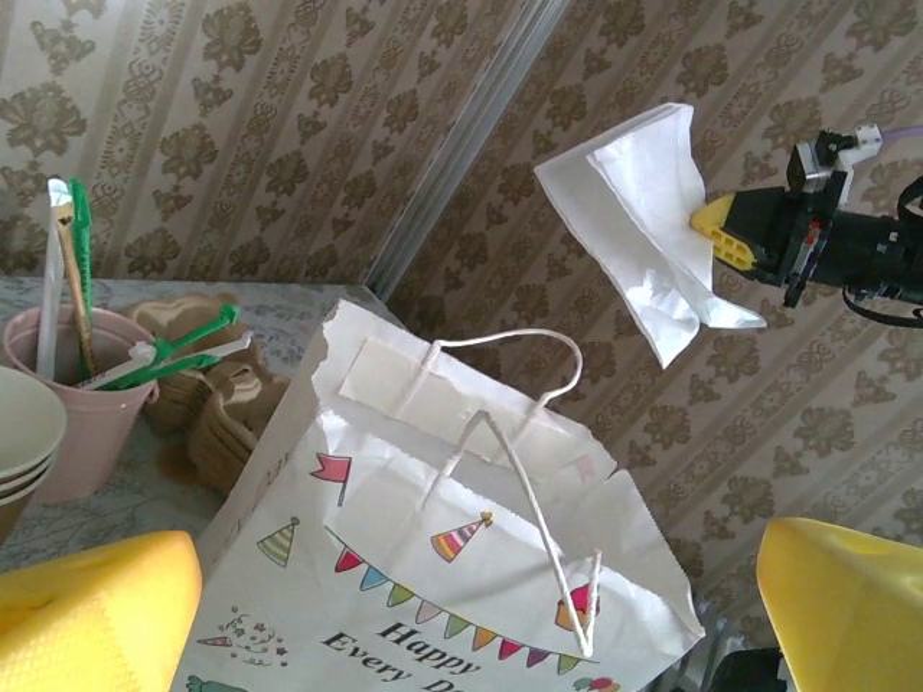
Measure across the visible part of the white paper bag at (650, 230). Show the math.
Real size ~ 18.1 cm
Edge pixels: (610, 130), (693, 336)
Apparent size = sqrt((693 - 610)**2 + (336 - 130)**2) = 222 px
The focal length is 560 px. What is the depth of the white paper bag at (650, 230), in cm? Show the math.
Depth = focal length * real size / apparent size = 560 * 18.1 / 222 = 45.7 cm
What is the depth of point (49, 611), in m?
0.067
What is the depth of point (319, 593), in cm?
25.0
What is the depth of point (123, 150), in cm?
57.7
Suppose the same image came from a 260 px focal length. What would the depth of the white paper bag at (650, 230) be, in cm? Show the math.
Depth = focal length * real size / apparent size = 260 * 18.1 / 222 = 21.2 cm
